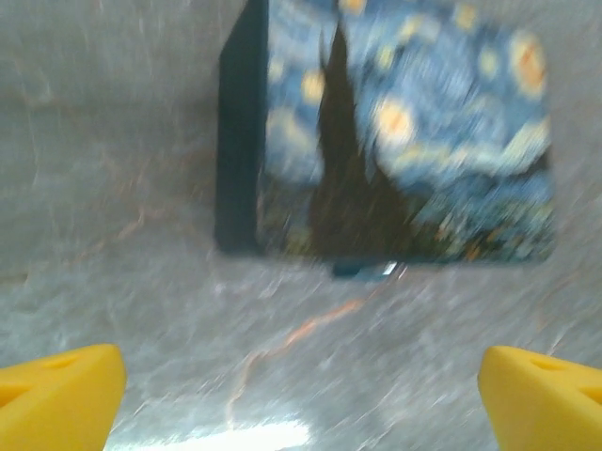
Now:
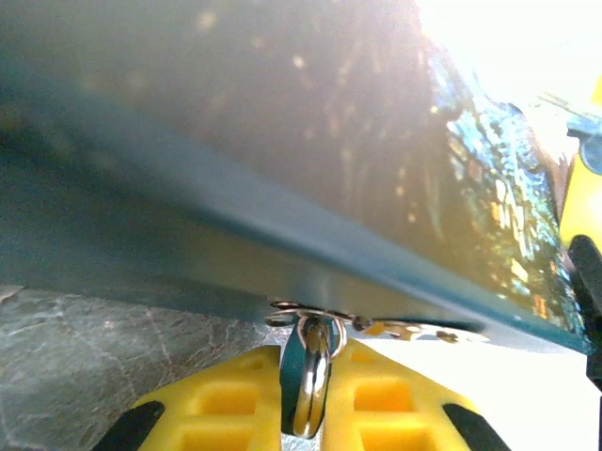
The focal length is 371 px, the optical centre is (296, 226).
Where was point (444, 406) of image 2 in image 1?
on the gripper
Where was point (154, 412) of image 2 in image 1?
on the gripper
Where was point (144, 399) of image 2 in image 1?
on the gripper
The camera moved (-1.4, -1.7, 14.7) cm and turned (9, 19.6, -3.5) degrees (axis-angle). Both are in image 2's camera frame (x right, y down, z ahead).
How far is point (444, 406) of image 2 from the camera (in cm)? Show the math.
Match in image 1: it moves with the camera, so can't triangulate
Depth by eye ≈ 6.2 cm
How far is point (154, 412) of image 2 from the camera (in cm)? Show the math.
Match in image 1: it moves with the camera, so can't triangulate
Depth by eye ≈ 6.1 cm
